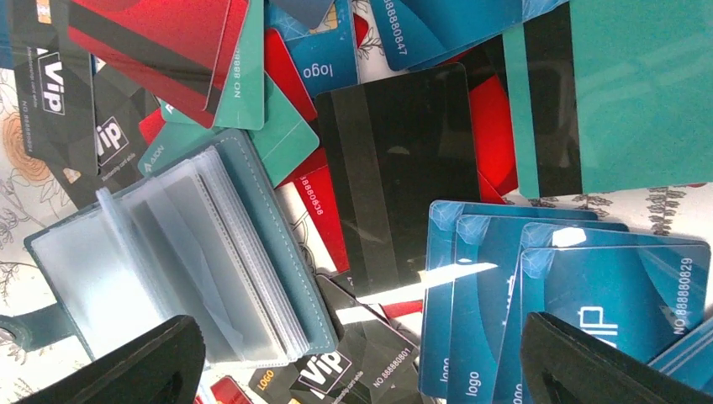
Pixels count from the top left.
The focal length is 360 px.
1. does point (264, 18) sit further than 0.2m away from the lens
no
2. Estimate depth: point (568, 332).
The scene depth at point (568, 332) is 0.079m.
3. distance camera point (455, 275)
From the viewpoint of this photo, point (455, 275) is 0.134m away.
